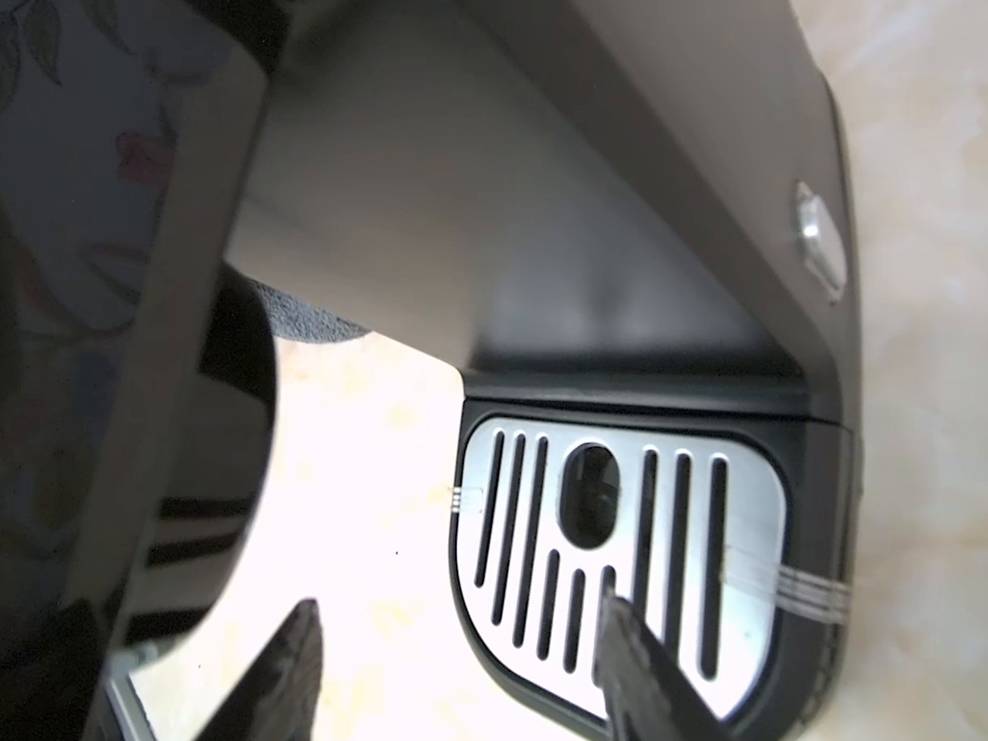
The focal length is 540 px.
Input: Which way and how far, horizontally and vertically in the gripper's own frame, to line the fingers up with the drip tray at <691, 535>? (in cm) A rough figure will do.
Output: right: 6 centimetres, down: 2 centimetres
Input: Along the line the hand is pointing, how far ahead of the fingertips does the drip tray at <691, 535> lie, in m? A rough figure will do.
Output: 0.04 metres
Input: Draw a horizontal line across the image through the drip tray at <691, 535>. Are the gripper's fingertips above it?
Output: no
